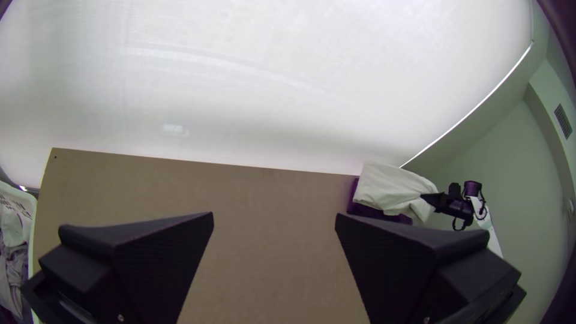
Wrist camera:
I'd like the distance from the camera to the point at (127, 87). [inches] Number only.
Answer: 12.1
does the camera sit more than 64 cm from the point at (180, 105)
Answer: No
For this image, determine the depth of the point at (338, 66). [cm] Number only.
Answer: 39.5
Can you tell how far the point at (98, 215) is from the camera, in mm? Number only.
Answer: 295
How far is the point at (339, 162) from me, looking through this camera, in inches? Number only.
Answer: 32.0
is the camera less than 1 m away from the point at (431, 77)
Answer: Yes
